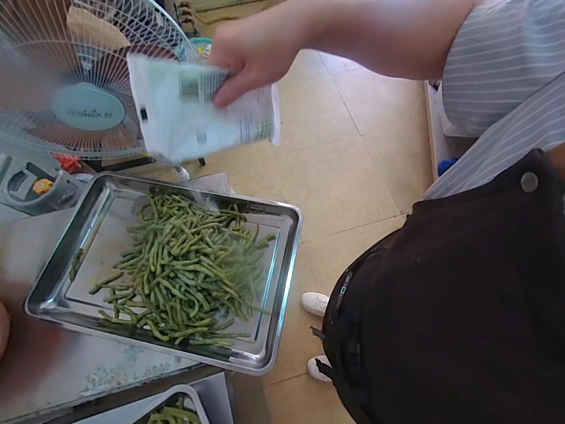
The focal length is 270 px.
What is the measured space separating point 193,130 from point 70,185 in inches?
31.90

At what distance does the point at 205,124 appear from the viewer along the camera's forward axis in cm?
31.6

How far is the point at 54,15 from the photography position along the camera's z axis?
396 mm

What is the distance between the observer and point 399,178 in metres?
1.51

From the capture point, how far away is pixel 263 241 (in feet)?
2.18

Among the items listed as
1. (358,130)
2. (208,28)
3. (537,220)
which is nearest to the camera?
(537,220)

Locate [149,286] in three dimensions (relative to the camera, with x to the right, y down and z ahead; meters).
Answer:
(-0.278, 0.156, 0.561)

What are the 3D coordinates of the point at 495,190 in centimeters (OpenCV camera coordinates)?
(16.5, -1.7, 20.7)

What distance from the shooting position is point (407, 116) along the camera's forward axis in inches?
63.09

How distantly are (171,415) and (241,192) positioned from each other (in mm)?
1151

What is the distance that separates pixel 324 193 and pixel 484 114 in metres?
1.25

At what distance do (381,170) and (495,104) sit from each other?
1360 mm

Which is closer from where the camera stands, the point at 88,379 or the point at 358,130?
the point at 88,379

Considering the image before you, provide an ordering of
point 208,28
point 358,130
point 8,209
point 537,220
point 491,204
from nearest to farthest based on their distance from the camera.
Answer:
point 537,220
point 491,204
point 8,209
point 358,130
point 208,28

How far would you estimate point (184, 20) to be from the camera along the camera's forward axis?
5.431 ft

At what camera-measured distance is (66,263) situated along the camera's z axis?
2.044 ft

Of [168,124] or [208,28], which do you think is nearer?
[168,124]

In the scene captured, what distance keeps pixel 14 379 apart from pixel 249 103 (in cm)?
71.9

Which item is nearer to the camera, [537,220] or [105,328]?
[537,220]

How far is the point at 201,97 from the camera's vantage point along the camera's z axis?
0.29 metres

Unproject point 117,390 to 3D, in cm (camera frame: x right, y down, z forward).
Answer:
(-33.3, 36.0, 54.3)

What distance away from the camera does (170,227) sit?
615 mm

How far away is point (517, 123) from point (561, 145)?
1.94 inches
